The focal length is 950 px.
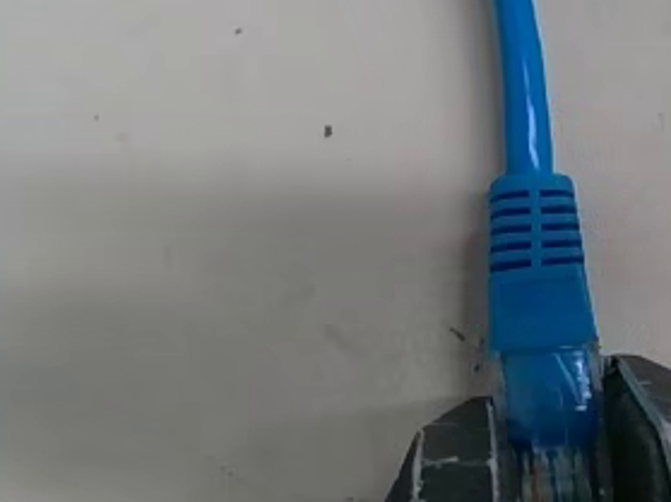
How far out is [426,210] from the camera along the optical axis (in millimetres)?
115

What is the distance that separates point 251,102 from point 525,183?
0.040 meters

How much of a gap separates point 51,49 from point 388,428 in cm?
7.1

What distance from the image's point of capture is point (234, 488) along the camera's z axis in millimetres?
105

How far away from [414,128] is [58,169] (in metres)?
0.046

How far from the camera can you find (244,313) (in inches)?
4.51

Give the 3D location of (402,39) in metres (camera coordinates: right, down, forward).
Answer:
(0.009, -0.027, 0.125)

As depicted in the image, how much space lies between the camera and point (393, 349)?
109mm

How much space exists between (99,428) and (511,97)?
0.061m

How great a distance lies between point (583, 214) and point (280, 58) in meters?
0.045

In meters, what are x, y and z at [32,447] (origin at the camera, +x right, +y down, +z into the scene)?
(-0.034, 0.023, 0.112)

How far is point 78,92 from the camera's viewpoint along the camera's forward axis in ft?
0.436

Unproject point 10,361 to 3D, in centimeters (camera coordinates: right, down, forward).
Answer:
(-3.8, 1.3, 11.8)

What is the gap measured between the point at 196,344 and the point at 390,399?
2.4cm

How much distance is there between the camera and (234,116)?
0.126 meters

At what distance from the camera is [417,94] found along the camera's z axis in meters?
0.121

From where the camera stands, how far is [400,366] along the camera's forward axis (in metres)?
0.108

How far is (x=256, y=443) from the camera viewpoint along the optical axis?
107 mm
